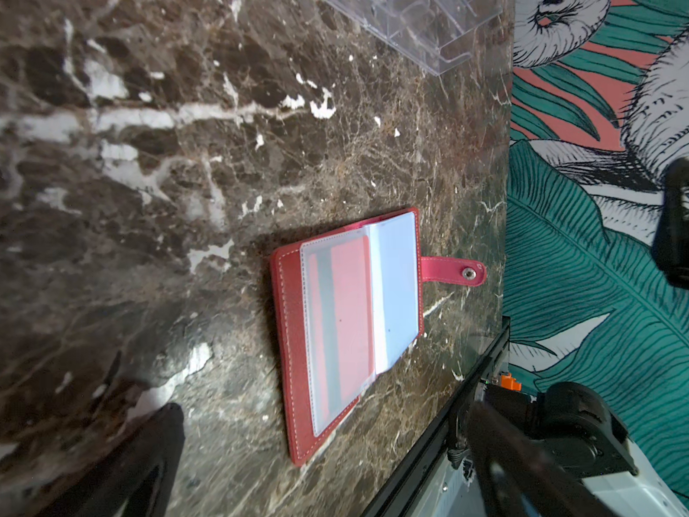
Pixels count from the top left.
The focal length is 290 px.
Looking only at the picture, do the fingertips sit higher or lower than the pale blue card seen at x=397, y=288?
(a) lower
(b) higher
a
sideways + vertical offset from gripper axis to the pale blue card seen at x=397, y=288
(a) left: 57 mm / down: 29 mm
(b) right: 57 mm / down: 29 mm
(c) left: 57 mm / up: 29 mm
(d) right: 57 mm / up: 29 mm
b
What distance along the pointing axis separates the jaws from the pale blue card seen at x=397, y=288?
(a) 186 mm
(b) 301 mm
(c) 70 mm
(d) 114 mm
d
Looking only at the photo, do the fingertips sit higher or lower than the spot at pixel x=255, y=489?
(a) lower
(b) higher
b
